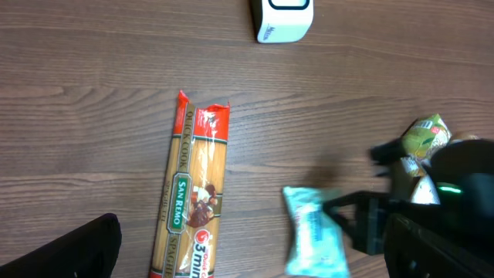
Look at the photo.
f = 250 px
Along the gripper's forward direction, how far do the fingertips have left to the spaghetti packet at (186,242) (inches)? Something like 6.4 inches.
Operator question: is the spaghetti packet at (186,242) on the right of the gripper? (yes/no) no
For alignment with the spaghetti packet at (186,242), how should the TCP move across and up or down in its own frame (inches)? Go 3.2 inches to the left and 7.6 inches down.
